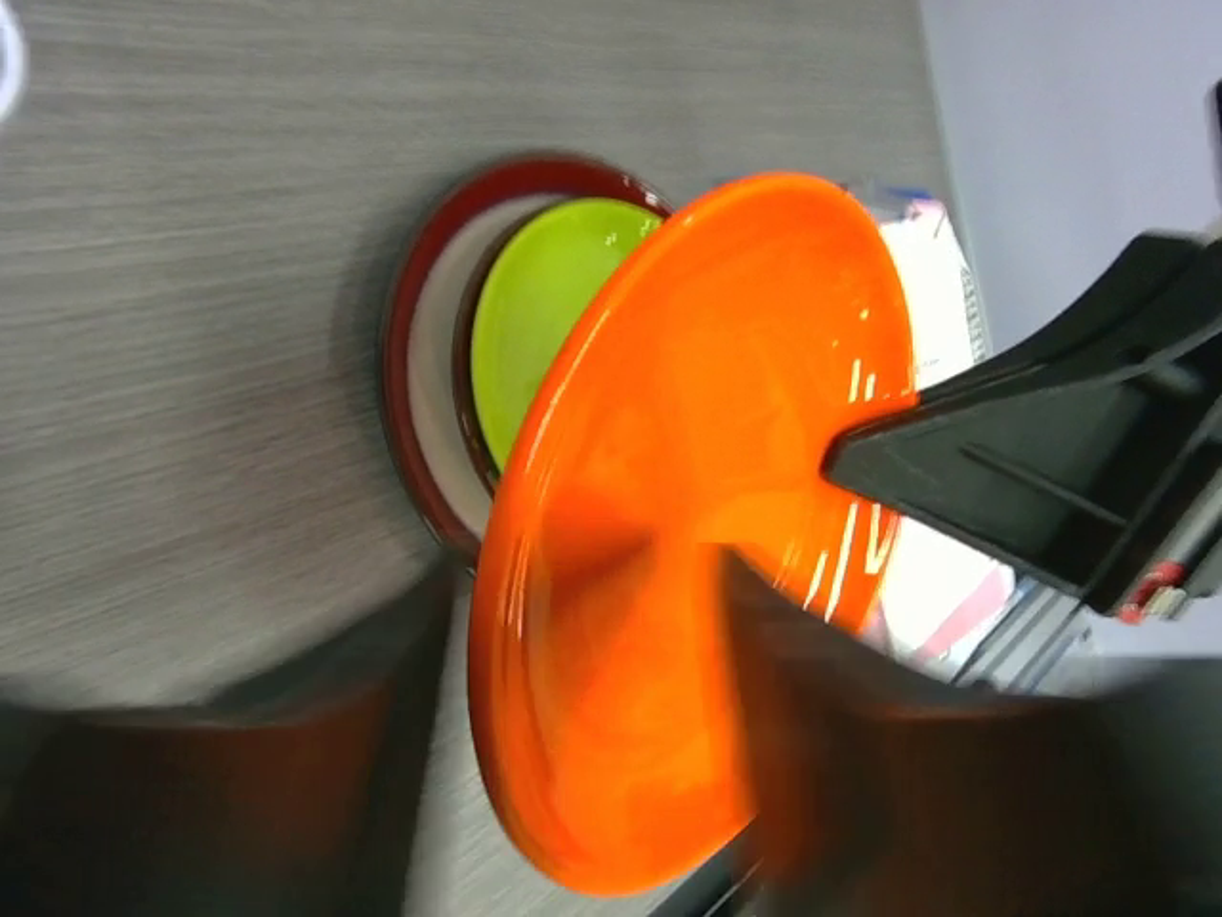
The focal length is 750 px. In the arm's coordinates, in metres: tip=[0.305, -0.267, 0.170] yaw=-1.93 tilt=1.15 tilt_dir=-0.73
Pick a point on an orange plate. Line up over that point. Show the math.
Orange plate: at (669, 516)
Going straight down, the gripper lands at: (596, 554)
Gap right in the picture ≈ 0.022 m
Gap up in the picture ≈ 0.008 m
Picture right, in the arm's axes = (cos(yaw), sin(yaw)) = (cos(-1.93), sin(-1.93)) = (-0.352, -0.936)
Picture up, in the arm's axes = (-sin(yaw), cos(yaw)) = (0.936, -0.352)
Move = gap right × picture right + gap up × picture up = 0.022 × (-0.352, -0.936) + 0.008 × (0.936, -0.352) = (0.000, -0.023) m
Target = tip + move = (0.305, -0.267) + (0.000, -0.023) = (0.305, -0.290) m
Distance to move = √(0.000² + (-0.023)²) = 0.023 m
Lined up to begin with (within 0.02 m)? 0.023 ≥ 0.02, so no
